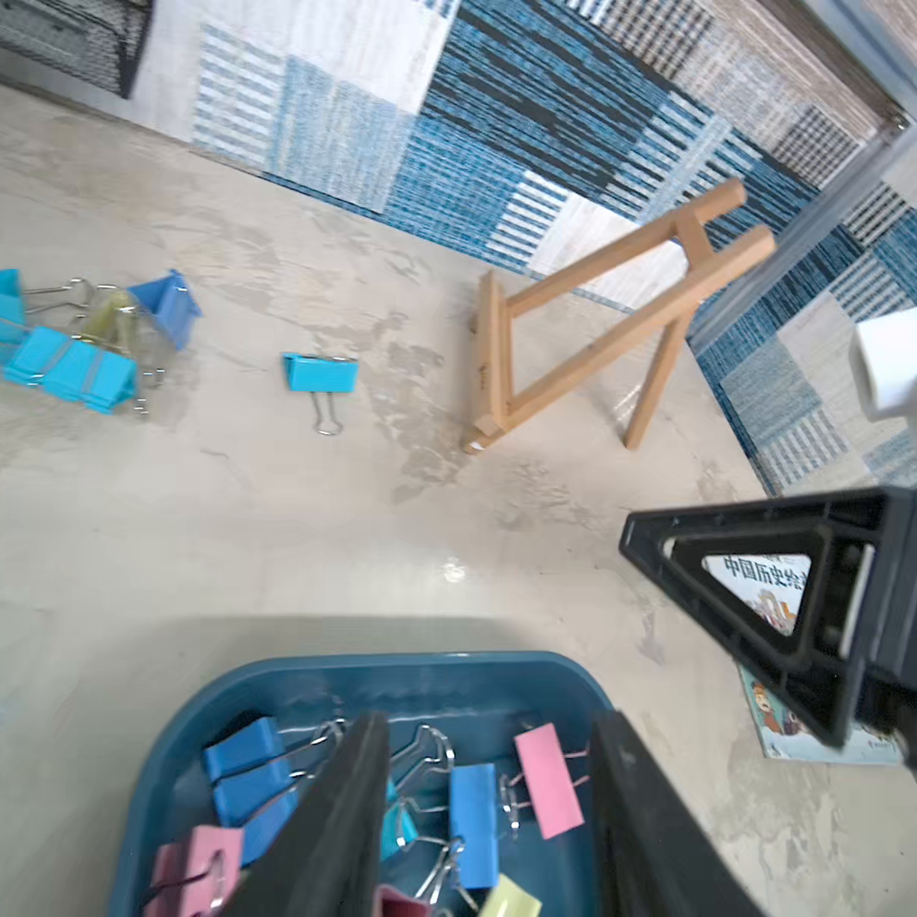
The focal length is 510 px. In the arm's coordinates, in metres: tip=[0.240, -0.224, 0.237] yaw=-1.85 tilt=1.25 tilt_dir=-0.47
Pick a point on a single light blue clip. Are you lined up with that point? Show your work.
Single light blue clip: pixel (319, 372)
Where the gripper would land if lowered vertically: (257, 855)
Gap right in the image ≈ -0.040 m (measured parallel to the ground, though from here the point appears right of the landing spot)
Gap up in the image ≈ 0.270 m
Image right, in the arm's axes = (cos(yaw), sin(yaw)) = (cos(-1.85), sin(-1.85)) = (-0.276, -0.961)
Image up, in the arm's axes = (-sin(yaw), cos(yaw)) = (0.961, -0.276)
Move = gap right · image right + gap up · image up = -0.040 · (-0.276, -0.961) + 0.270 · (0.961, -0.276) = (0.271, -0.036) m
Goal = tip + move = (0.240, -0.224) + (0.271, -0.036) = (0.511, -0.260) m
Distance to move = √(0.271² + (-0.036)²) = 0.273 m
Lined up (within 0.02 m)? 0.273 ≥ 0.02, so no
